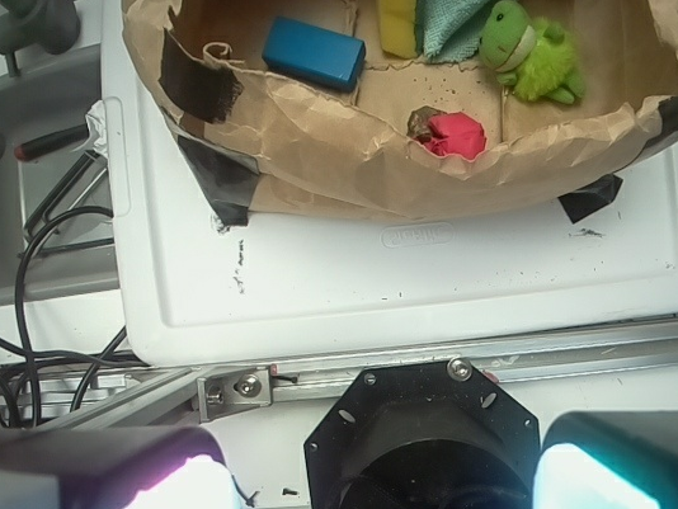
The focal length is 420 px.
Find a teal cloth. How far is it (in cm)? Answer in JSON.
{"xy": [451, 20], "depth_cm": 25.4}
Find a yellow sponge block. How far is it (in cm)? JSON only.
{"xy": [398, 39], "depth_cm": 26.5}
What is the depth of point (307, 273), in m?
0.287
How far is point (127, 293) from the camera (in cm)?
28.8
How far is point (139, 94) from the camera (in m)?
0.287
